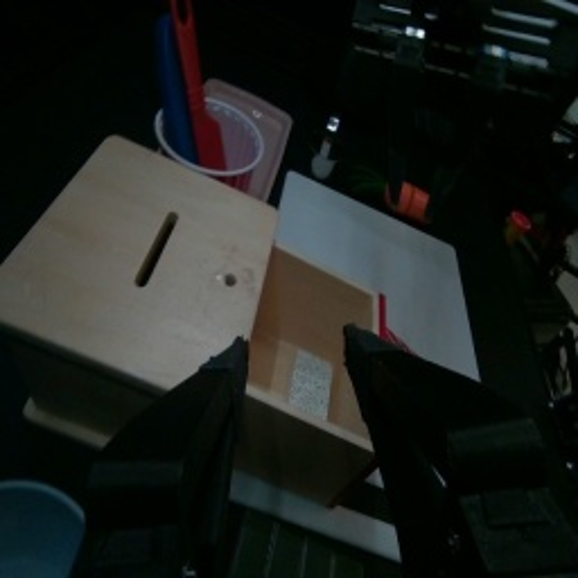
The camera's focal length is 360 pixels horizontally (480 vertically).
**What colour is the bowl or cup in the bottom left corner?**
It is blue.

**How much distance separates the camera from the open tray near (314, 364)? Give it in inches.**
Roughly 13.8 inches

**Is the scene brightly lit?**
No, the scene is quite dim and dark.

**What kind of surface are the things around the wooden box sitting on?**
They are on a dark tabletop, with a pale flat board lying on part of it.

